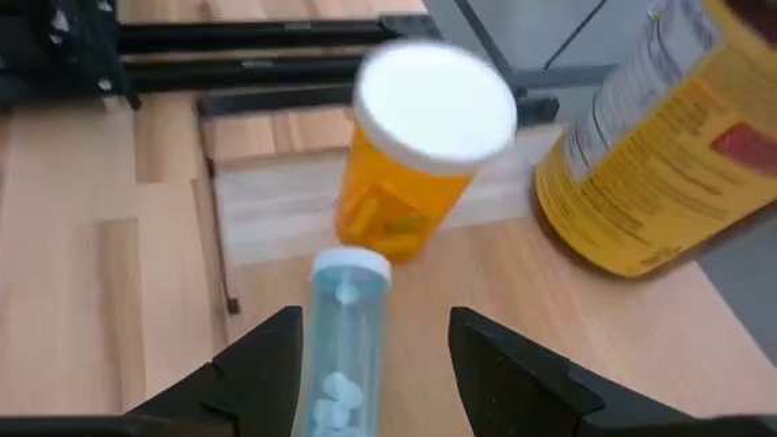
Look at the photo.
**Determine if the orange vial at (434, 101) sits right or left of the big yellow bottle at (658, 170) in the picture.**
left

**Should the big yellow bottle go down or up in the frame in order to reach the orange vial?**
up

